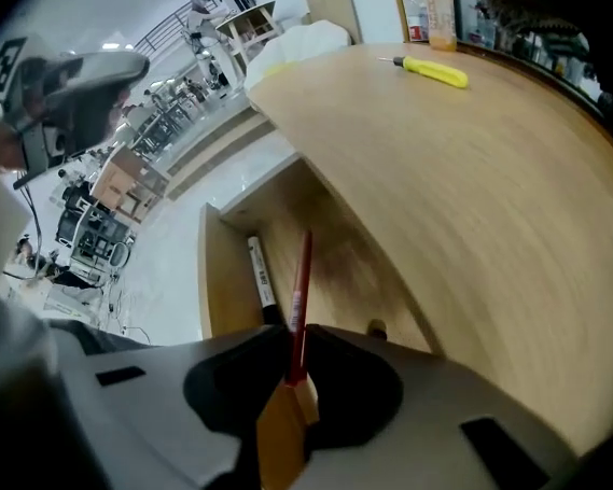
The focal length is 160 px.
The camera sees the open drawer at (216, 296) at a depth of 0.135 m.
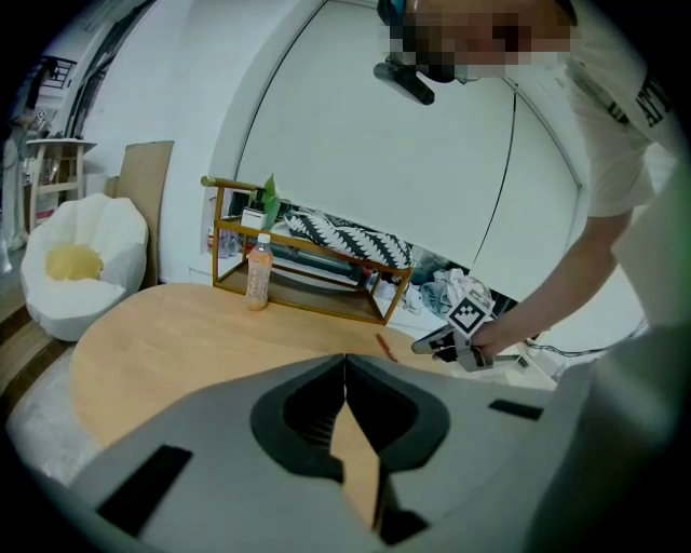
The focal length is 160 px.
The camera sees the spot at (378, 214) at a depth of 0.931 m.
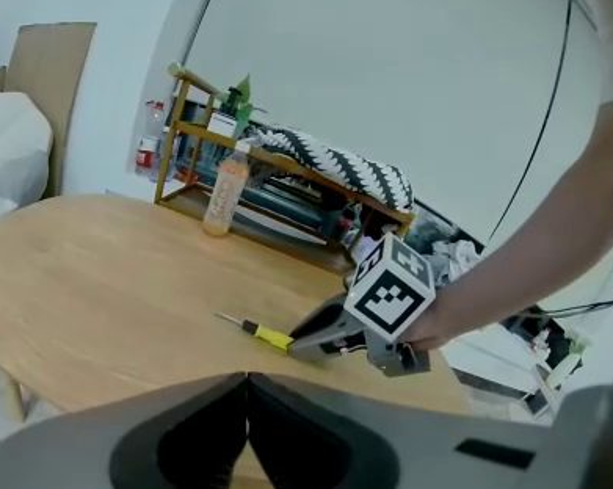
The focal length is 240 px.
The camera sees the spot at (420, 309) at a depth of 0.230 m.
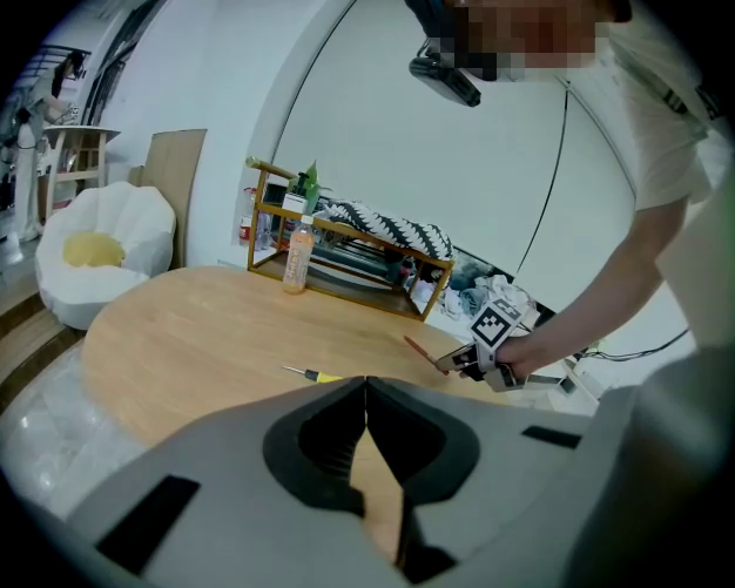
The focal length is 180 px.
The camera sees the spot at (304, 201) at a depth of 0.499 m.
